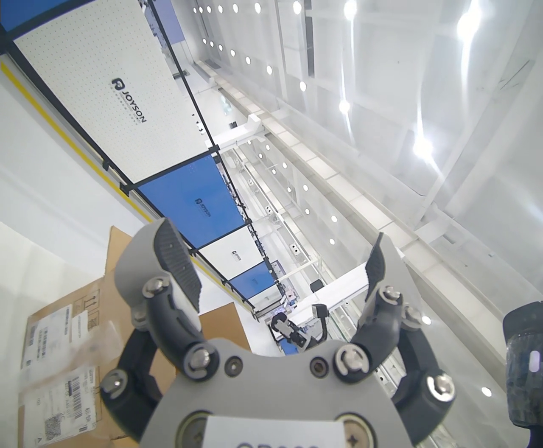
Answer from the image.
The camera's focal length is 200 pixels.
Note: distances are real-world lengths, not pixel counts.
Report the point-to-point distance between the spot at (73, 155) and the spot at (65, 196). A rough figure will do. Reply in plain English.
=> Approximately 0.6 meters.
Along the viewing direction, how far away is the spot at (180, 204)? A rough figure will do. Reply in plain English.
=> Its depth is about 2.8 meters.
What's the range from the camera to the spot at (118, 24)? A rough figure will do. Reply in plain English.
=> Approximately 1.4 meters.
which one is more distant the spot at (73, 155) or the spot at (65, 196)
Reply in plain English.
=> The spot at (73, 155) is more distant.
